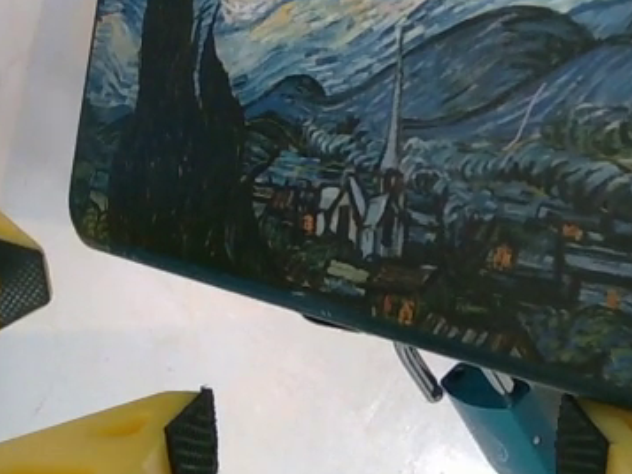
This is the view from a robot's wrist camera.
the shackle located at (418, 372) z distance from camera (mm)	186
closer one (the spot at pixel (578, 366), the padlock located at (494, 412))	spot at pixel (578, 366)
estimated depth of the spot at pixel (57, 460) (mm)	77
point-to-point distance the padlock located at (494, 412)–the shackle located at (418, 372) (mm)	42
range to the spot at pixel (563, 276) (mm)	82
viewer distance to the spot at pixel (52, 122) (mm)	357
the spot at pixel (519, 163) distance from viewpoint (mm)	87
